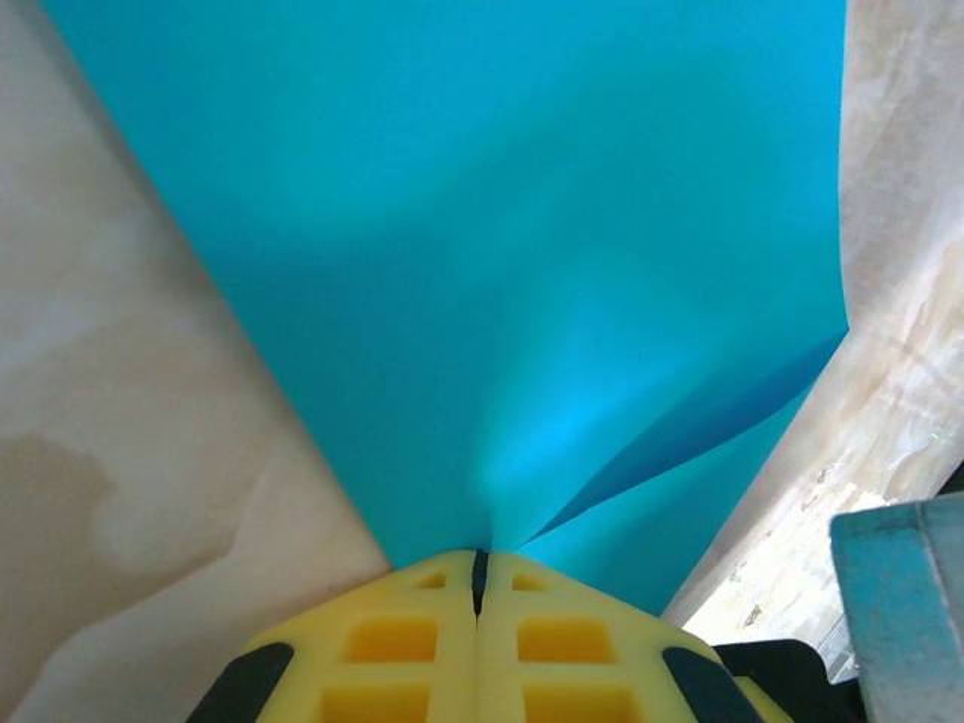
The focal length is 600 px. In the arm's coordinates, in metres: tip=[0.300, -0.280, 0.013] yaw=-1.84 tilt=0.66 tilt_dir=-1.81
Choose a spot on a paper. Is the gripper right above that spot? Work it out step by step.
Paper: at (517, 240)
Spot straight below the gripper: (472, 578)
Offset right in the picture ≈ 0.005 m
Offset up in the picture ≈ 0.053 m
Picture right, in the arm's axes = (cos(yaw), sin(yaw)) = (cos(-1.84), sin(-1.84)) = (-0.266, -0.964)
Picture up, in the arm's axes = (-sin(yaw), cos(yaw)) = (0.964, -0.266)
Move = offset right × picture right + offset up × picture up = 0.005 × (-0.266, -0.964) + 0.053 × (0.964, -0.266) = (0.050, -0.019) m
Target = tip + move = (0.300, -0.280) + (0.050, -0.019) = (0.350, -0.299) m
Distance to move = √(0.050² + (-0.019)²) = 0.053 m
Lined up (within 0.02 m)? 0.053 ≥ 0.02, so no
